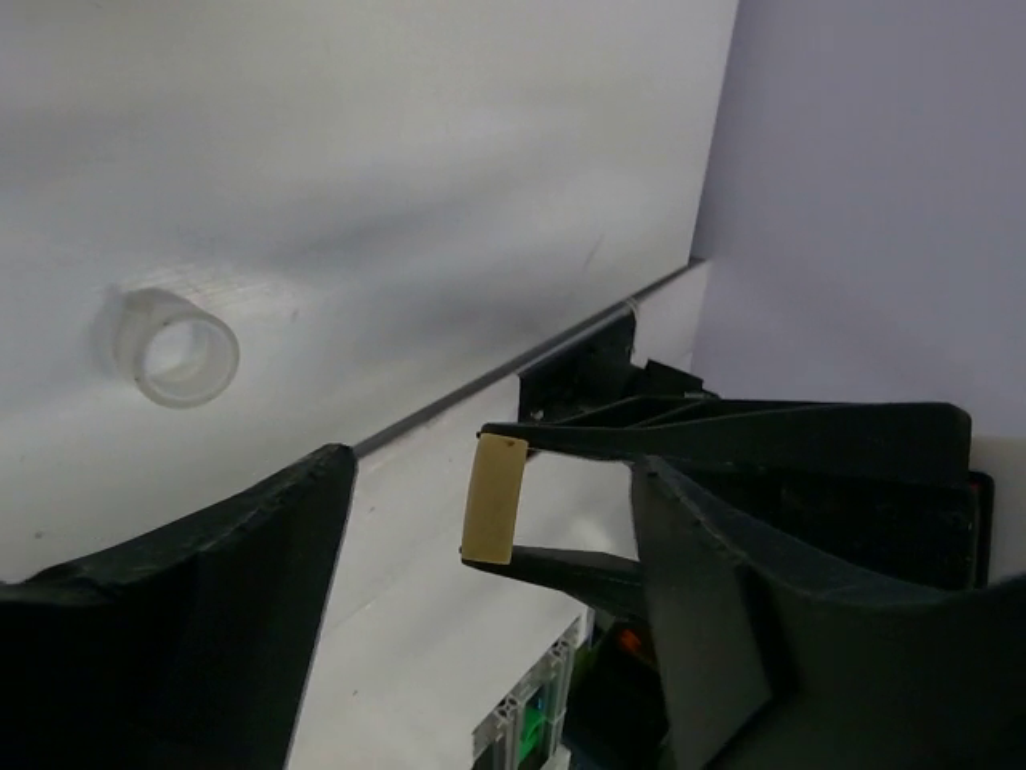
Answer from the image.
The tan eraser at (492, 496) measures 13 millimeters across.
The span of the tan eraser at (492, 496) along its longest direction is 33 millimeters.
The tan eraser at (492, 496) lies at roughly 165 millimeters from the camera.
